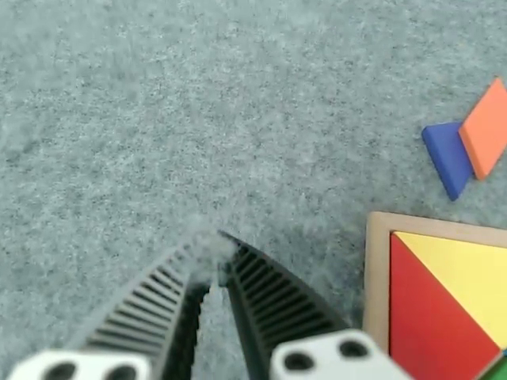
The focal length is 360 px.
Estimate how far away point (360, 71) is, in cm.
23.5
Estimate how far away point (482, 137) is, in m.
0.200
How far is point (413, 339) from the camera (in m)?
0.158
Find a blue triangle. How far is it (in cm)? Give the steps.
Location: (442, 140)
Opposite edges: (440, 124), (458, 197)
Span in pixels = √((458 − 440)² + (197 − 124)²) = 75 px
Real span ≈ 4.3 cm
Distance = focal length × real span / span in pixels = 360 × 4.3 / 75 = 20.6 cm
